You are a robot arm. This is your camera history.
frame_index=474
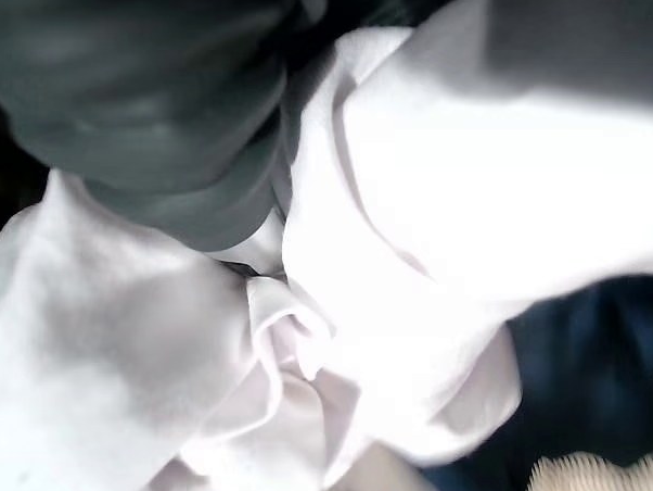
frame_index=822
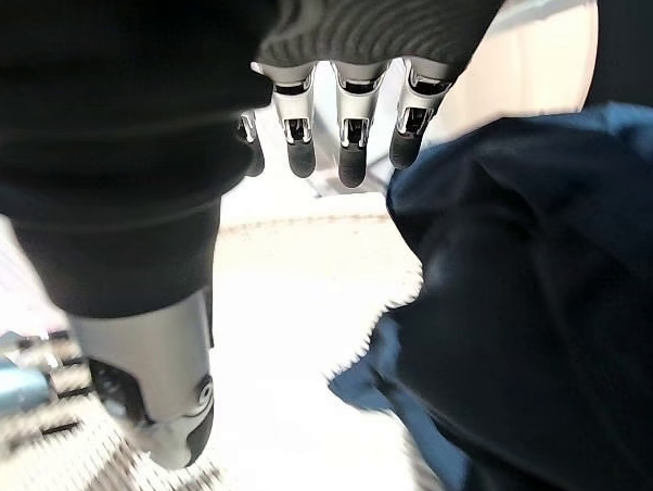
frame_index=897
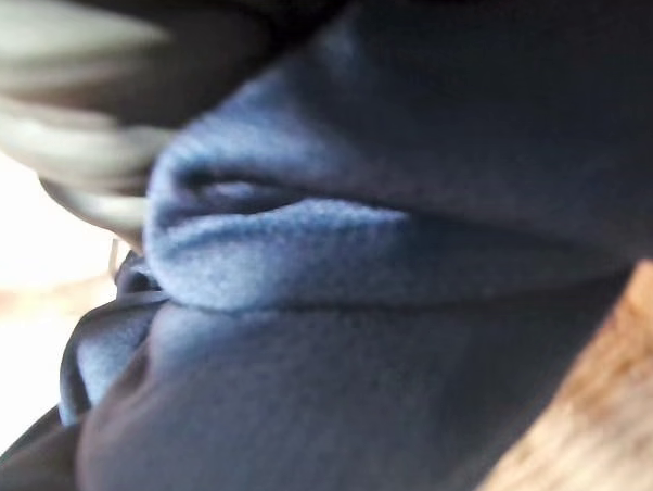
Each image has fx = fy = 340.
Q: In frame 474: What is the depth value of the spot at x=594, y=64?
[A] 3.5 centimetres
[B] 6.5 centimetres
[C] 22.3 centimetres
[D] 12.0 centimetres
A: B
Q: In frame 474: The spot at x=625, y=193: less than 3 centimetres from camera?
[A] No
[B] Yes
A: A
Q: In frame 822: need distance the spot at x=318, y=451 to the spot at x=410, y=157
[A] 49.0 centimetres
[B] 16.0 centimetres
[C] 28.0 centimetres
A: B
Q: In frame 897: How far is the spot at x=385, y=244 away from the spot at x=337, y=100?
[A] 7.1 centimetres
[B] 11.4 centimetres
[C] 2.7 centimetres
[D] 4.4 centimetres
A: C
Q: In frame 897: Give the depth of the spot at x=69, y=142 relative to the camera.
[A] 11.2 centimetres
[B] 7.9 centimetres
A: B
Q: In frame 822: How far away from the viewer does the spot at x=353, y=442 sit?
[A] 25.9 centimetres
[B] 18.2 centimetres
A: B
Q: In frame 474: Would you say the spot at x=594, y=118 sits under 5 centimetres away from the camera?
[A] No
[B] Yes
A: A
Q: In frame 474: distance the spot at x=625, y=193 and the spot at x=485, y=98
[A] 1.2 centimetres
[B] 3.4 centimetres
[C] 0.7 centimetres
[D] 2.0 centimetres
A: B
